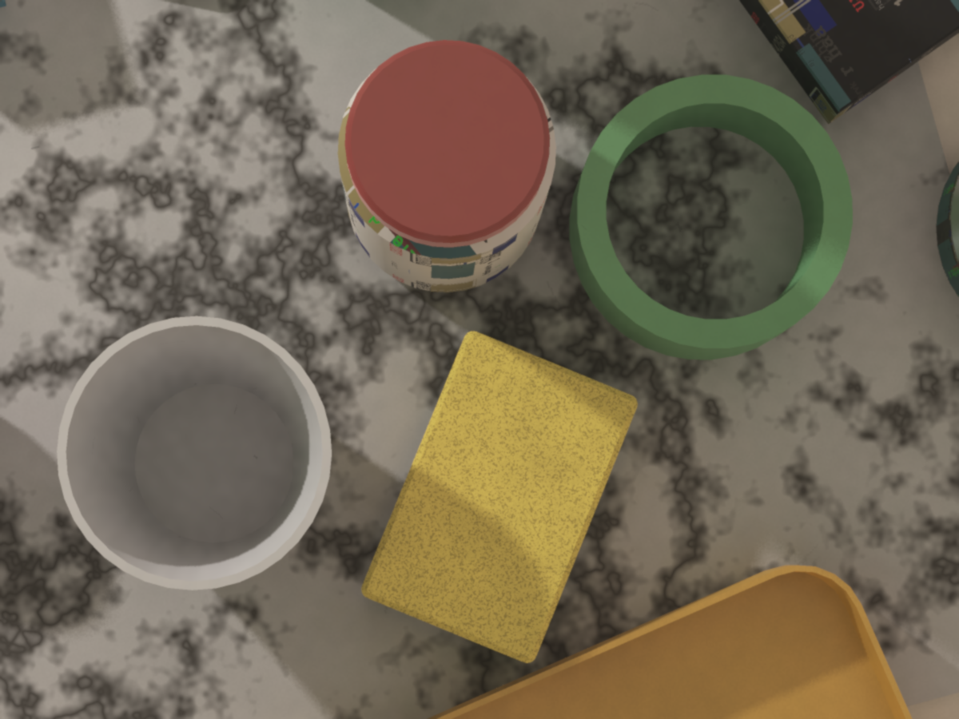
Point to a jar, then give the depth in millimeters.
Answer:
[446, 164], 830 millimeters

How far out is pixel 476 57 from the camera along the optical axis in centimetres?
83.3

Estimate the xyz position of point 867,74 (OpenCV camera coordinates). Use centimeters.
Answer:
(13.9, -10.2, 93.7)

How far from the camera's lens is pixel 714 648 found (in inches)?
37.11

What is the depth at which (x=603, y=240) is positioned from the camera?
0.908 metres

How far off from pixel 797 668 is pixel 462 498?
139mm

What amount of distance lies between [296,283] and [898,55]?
0.762 ft

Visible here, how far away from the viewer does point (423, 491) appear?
912 mm

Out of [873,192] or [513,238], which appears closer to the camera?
[513,238]

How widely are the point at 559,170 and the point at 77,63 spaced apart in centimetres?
18.1

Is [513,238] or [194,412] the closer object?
[513,238]

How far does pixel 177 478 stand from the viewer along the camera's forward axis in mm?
942

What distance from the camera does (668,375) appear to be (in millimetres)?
953

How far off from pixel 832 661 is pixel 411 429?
0.569 feet

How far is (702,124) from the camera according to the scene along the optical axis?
0.955 meters

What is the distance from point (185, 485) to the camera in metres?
0.942

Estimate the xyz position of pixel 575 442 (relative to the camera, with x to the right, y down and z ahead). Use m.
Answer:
(0.033, 0.029, 0.915)
